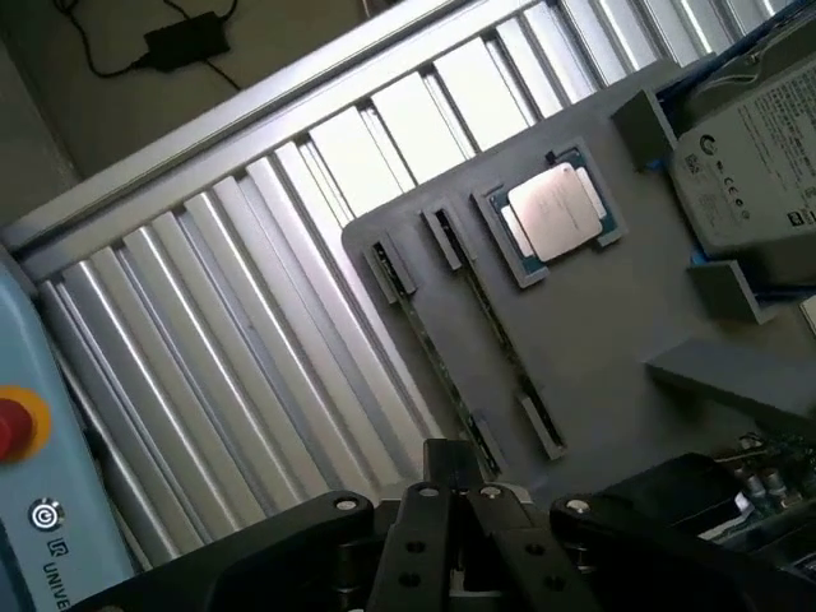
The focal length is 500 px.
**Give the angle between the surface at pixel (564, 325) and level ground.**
~1 deg

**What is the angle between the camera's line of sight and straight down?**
~2 deg

